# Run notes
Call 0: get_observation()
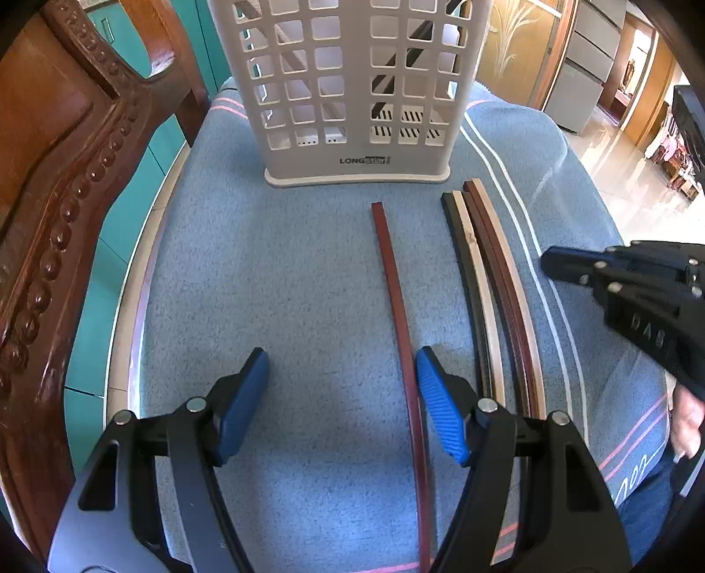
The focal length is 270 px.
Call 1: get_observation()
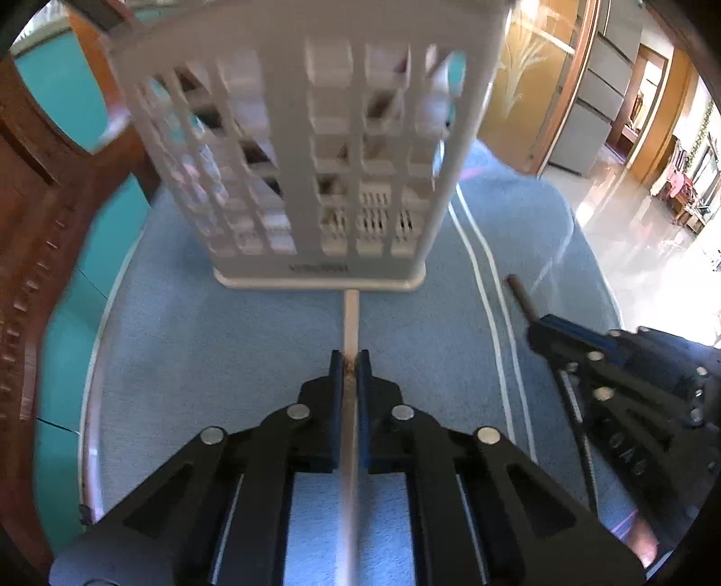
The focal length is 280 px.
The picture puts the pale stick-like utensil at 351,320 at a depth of 141 millimetres.
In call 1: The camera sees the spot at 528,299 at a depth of 148 millimetres.
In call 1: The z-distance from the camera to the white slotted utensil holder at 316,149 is 81 millimetres.
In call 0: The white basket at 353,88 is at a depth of 114 millimetres.
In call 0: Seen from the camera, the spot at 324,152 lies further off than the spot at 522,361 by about 46 millimetres.
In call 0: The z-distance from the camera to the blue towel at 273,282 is 132 millimetres.
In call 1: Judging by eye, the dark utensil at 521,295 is 149 millimetres from the camera.
